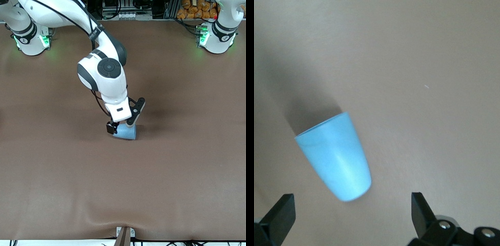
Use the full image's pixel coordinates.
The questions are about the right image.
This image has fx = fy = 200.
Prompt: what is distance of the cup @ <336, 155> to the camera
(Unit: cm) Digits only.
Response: 24.5

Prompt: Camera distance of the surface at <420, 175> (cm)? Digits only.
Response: 32.0

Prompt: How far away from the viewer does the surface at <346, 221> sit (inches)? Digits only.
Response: 12.0

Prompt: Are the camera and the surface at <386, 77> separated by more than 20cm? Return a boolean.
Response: True

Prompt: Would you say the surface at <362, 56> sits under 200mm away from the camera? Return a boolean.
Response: False

